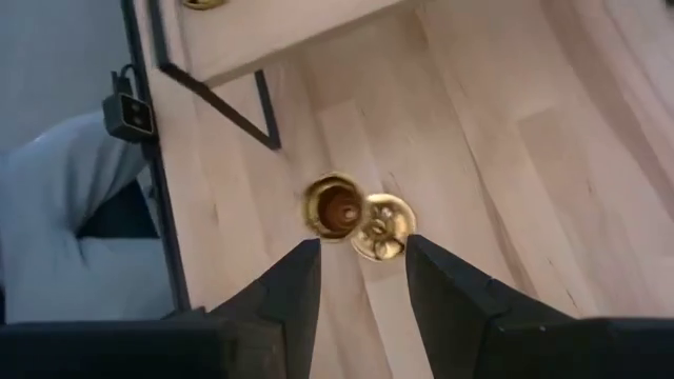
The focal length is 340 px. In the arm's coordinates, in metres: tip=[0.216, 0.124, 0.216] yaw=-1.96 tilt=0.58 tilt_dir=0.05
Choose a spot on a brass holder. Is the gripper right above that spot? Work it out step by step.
Brass holder: at (373, 220)
Going straight down, the gripper lands at: (411, 248)
Offset right in the picture ≈ -0.035 m
Offset up in the picture ≈ 0.027 m
Picture right, in the arm's axes = (cos(yaw), sin(yaw)) = (cos(-1.96), sin(-1.96)) = (-0.379, -0.925)
Picture up, in the arm's axes = (-sin(yaw), cos(yaw)) = (0.925, -0.379)
Move = offset right × picture right + offset up × picture up = -0.035 × (-0.379, -0.925) + 0.027 × (0.925, -0.379) = (0.038, 0.022) m
Goal = tip + move = (0.216, 0.124) + (0.038, 0.022) = (0.254, 0.146) m
Distance to move = √(0.038² + 0.022²) = 0.044 m
Lined up (within 0.02 m)? 0.044 ≥ 0.02, so no
